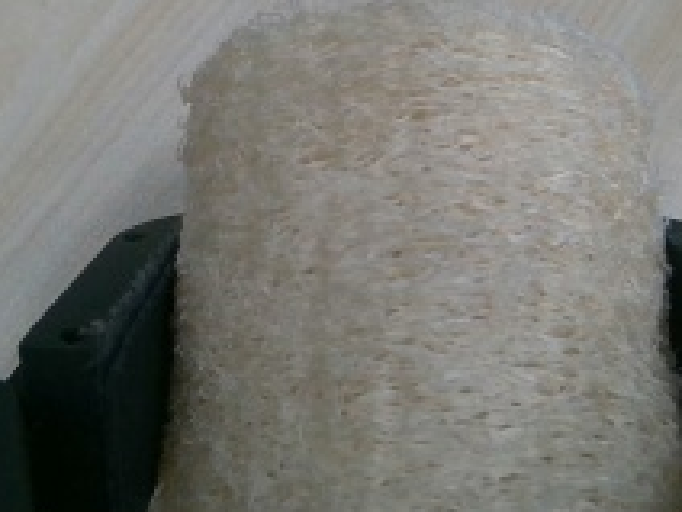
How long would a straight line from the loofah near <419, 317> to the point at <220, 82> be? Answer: The distance is about 32 millimeters.
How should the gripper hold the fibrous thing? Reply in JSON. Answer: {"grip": "from both sides", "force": "gentle to moderate", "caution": "avoid crushing it or snagging its fibers"}
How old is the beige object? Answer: Can't tell from the photo.
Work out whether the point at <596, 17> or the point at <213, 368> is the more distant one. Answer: The point at <596, 17> is further.
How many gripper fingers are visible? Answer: Two.
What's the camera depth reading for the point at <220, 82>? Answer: I'd say 69 millimeters.
